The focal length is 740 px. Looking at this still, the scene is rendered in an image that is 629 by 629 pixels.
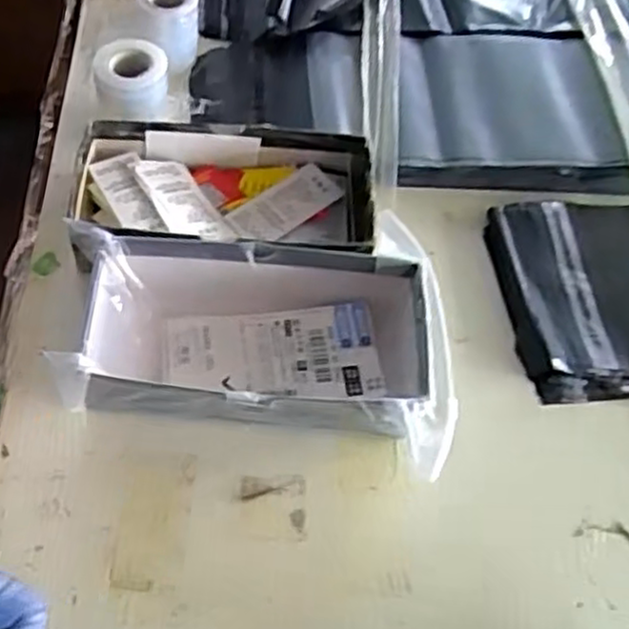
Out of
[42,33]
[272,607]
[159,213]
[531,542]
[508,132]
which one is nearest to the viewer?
[272,607]

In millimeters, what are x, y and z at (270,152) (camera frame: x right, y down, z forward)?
(-38, -124, 578)

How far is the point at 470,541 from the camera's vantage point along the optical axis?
0.476 meters

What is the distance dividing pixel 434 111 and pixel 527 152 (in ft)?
0.259

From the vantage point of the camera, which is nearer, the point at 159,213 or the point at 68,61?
the point at 159,213

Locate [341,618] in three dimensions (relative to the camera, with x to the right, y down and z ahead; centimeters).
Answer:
(1.3, 17.8, 43.6)

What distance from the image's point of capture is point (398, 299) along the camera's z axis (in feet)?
1.713

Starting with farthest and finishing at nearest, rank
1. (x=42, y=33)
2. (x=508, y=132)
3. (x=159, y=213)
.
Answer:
(x=42, y=33)
(x=508, y=132)
(x=159, y=213)

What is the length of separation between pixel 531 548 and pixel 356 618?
0.118m

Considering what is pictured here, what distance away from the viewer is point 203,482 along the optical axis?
46.7 cm

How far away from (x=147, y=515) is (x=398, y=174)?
333 millimetres

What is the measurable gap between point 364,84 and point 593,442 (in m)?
0.333

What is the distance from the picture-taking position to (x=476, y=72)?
658mm

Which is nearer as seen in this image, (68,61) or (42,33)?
(68,61)

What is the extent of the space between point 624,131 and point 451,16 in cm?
18.0

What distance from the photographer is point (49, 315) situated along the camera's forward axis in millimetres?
516

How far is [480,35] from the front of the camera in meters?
0.682

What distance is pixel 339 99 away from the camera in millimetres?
629

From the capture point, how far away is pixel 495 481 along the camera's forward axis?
499 millimetres

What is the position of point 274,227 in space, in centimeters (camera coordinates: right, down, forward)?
(-3.3, -6.5, 55.6)

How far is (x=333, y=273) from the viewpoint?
1.703 ft

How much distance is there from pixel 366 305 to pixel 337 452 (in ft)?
0.351

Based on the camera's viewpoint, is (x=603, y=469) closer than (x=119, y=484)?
No
